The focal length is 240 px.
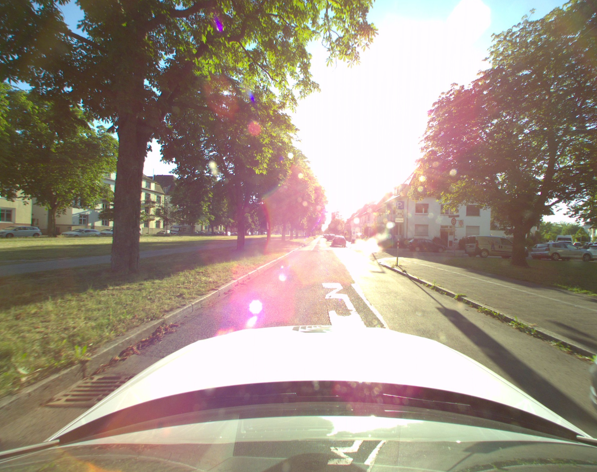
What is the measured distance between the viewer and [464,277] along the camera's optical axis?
903 centimetres

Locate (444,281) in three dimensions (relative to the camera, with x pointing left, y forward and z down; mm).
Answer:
(-5064, 8165, 1557)

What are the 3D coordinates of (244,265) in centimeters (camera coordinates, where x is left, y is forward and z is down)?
(226, 1035, 121)

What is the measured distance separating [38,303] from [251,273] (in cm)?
545

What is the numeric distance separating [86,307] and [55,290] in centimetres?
170

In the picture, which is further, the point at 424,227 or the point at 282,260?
the point at 424,227

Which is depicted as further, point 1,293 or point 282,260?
point 282,260

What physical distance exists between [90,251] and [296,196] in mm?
16521

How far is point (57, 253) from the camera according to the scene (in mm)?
13306

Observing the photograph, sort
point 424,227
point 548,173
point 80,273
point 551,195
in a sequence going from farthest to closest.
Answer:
1. point 424,227
2. point 551,195
3. point 548,173
4. point 80,273

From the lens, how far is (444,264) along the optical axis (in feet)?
42.6

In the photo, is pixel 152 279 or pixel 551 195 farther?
pixel 551 195

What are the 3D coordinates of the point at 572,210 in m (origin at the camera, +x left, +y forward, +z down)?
(-19.91, 16.71, -1.80)

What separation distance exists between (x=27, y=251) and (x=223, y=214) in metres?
55.2

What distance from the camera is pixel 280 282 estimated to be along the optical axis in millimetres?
8085

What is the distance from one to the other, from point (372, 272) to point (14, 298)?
1011 cm

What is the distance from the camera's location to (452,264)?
12.7m

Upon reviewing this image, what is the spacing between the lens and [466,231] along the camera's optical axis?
30.7m

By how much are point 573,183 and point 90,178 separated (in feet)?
118

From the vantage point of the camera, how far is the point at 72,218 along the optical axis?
44.3 metres

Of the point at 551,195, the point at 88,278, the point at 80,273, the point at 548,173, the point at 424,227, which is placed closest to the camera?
the point at 88,278

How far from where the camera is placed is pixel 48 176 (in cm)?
2388

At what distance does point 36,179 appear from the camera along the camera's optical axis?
25606 mm
